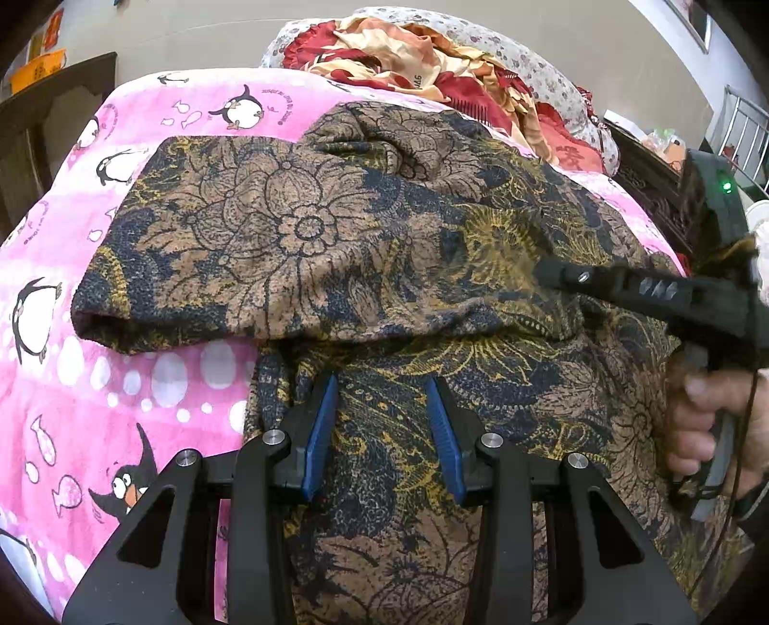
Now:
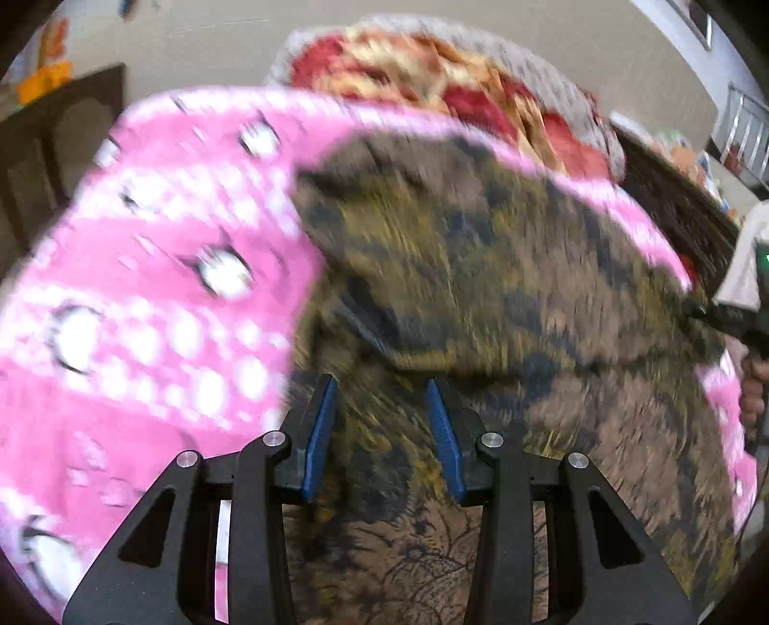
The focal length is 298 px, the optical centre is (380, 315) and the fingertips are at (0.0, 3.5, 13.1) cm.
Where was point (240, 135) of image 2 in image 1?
[224, 110]
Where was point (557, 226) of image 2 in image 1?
[556, 210]
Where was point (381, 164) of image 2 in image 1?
[371, 136]
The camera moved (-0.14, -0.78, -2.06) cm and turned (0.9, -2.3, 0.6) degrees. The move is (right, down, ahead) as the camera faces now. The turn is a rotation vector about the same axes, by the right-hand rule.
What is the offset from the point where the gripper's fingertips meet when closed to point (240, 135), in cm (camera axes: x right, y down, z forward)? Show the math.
Same point in image 1: (224, 110)
Lens distortion: too large to triangulate
Depth by eye ≈ 20.9 cm
Right of the camera ≈ -12.5 cm
Down from the camera ≈ -16.2 cm
Offset = (right, down, depth) - fingertips = (-12.5, -16.2, 20.9) - (0.0, 3.5, 13.1) = (-12.5, -19.7, 7.8) cm
Would the fingertips close on that exact spot? no
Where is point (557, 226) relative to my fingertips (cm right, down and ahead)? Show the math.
Same point in image 1: (556, 210)
Lens distortion: too large to triangulate
Depth by eye ≈ 24.8 cm
Right of the camera ≈ 17.6 cm
Down from the camera ≈ -8.8 cm
Offset = (right, down, depth) - fingertips = (17.6, -8.8, 24.8) - (0.0, 3.5, 13.1) = (17.6, -12.3, 11.7) cm
Would the fingertips close on that exact spot? no
